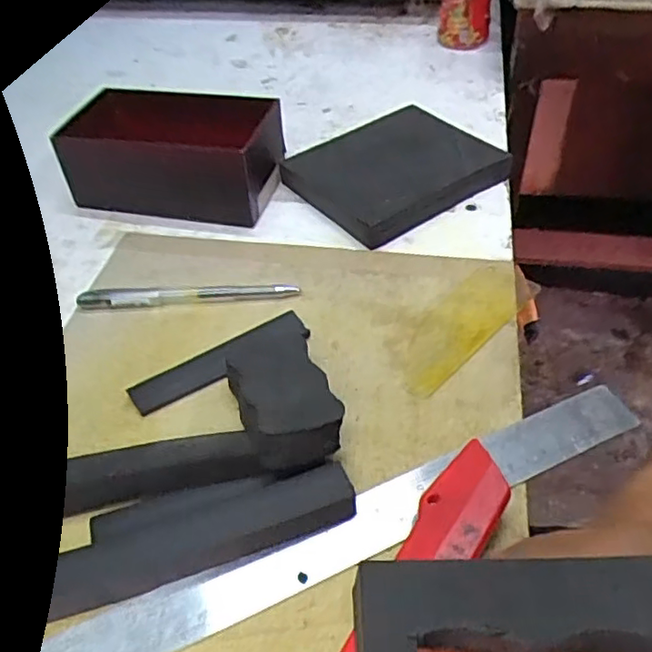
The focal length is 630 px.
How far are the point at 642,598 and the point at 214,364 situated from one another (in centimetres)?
26.7

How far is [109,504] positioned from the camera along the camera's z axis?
0.30 metres

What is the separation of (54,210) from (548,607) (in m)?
0.49

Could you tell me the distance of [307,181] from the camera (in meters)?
0.50

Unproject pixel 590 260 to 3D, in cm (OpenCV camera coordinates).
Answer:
(46.2, -11.5, 109.7)

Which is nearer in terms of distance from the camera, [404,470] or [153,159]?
[404,470]

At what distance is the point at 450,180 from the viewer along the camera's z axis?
0.48 meters

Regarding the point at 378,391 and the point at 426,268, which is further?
the point at 426,268

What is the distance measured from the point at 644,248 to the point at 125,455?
3.311ft

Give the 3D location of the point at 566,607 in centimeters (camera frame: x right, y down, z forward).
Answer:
(5.6, 6.5, 14.5)

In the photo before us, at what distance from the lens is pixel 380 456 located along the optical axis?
0.32 metres

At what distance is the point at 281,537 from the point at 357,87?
20.85 inches

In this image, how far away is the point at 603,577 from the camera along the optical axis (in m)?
0.15

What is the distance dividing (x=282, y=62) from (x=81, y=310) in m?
0.49

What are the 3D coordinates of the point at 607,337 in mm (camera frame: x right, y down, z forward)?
(599, 24, 1335)

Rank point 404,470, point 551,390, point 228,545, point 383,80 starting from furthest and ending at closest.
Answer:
point 551,390 → point 383,80 → point 404,470 → point 228,545

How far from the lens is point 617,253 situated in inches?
42.16

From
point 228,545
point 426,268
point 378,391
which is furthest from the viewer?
point 426,268

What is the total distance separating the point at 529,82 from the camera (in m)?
0.62

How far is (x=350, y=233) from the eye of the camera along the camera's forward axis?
1.531 ft

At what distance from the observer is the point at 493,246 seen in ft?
1.47

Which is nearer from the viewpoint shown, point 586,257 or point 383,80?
point 383,80

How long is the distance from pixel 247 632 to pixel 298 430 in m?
0.09
